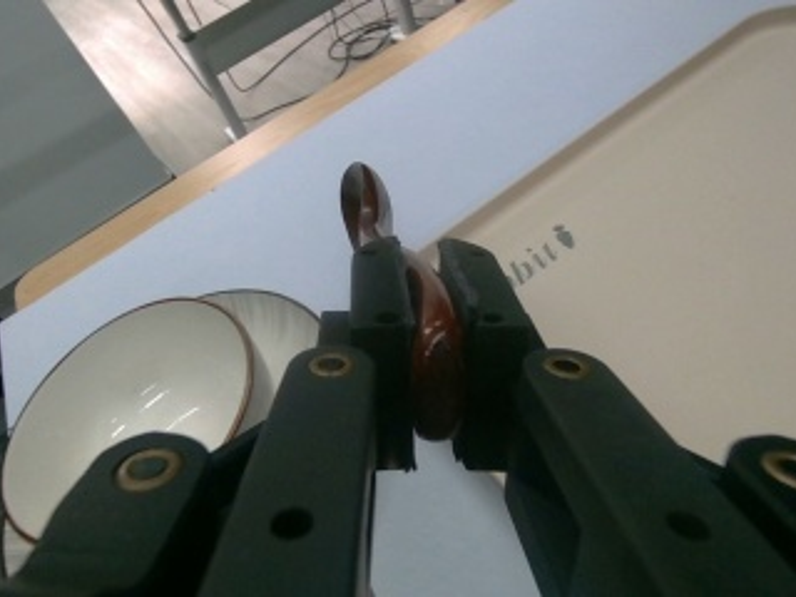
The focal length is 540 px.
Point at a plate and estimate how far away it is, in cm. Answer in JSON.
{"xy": [152, 376], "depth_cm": 26.8}
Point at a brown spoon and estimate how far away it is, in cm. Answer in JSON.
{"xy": [436, 364], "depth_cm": 8.8}
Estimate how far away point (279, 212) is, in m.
0.417
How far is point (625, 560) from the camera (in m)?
0.050
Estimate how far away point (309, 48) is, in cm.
263.0
